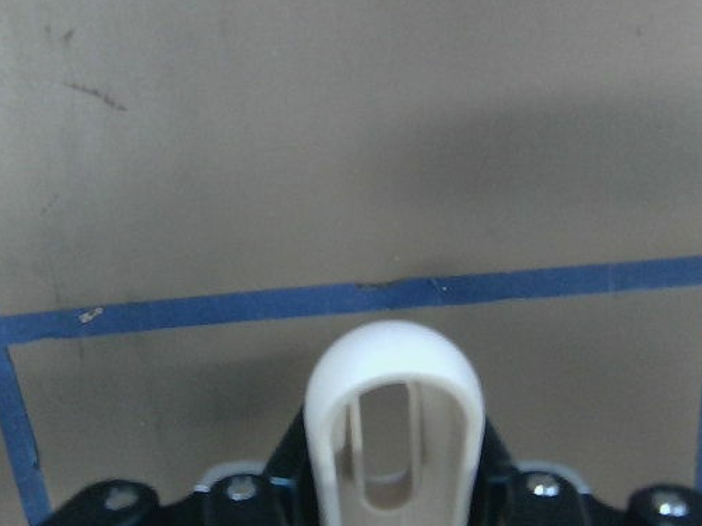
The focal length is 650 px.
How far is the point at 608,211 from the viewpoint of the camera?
20.3 centimetres

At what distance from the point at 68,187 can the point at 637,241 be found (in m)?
0.177

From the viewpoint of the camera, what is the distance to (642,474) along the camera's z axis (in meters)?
0.224

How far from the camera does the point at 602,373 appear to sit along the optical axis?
0.215 m

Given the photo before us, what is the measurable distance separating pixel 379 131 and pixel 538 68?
0.163ft

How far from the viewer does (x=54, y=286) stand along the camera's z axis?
20.6 centimetres

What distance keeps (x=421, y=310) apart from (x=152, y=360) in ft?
0.294

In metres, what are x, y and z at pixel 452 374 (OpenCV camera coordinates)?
(0.020, 0.022, 0.130)

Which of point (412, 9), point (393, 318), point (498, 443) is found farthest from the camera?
point (393, 318)

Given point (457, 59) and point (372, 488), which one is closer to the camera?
point (372, 488)

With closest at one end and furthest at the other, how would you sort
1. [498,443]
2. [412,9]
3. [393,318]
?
[498,443], [412,9], [393,318]

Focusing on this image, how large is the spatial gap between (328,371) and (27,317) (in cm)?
12.4

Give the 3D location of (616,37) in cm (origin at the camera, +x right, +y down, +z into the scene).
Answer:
(7.7, -6.5, 19.1)

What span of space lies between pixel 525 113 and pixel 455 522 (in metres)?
0.120

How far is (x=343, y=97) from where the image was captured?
19.4cm

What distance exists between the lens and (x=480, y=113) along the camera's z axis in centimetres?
19.6

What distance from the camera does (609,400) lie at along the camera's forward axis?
21.7 centimetres

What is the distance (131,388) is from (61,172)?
0.240ft

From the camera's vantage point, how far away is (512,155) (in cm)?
19.8

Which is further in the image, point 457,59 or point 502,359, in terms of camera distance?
point 502,359

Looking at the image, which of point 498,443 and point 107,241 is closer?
point 498,443

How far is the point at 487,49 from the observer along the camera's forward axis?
7.54 inches

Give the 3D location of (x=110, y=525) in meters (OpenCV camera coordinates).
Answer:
(-0.036, 0.039, 0.096)
